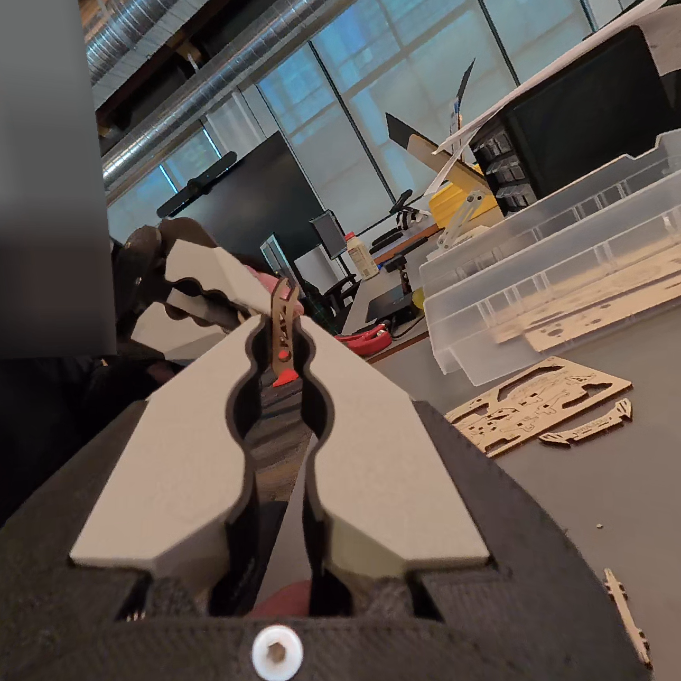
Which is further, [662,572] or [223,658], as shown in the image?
[662,572]

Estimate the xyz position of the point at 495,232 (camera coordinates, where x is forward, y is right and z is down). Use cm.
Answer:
(56.4, 18.5, -13.1)

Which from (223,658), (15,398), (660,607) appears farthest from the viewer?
(15,398)

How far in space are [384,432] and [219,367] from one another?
0.139 ft

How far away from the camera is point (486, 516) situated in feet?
0.239

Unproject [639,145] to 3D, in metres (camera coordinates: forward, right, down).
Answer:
(0.602, 0.365, -0.241)

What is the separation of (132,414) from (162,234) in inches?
7.64

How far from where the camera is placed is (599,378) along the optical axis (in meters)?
0.336

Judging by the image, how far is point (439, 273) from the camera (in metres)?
0.588

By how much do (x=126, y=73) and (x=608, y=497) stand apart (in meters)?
3.960

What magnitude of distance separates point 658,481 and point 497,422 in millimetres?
119

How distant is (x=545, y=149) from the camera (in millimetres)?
610

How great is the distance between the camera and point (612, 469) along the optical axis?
10.15 inches

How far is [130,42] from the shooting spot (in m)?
2.846

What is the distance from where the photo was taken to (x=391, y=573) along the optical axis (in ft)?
0.211

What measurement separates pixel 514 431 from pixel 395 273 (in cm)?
110.9

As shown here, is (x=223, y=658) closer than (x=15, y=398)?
Yes

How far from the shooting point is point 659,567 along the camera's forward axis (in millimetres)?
196

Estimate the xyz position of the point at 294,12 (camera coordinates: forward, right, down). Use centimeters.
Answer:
(390.1, -44.3, -290.0)

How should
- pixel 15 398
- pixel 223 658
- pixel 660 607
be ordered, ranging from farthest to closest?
pixel 15 398, pixel 660 607, pixel 223 658

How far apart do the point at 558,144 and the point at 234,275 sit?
566 mm

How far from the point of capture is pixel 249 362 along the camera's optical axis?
0.104 meters
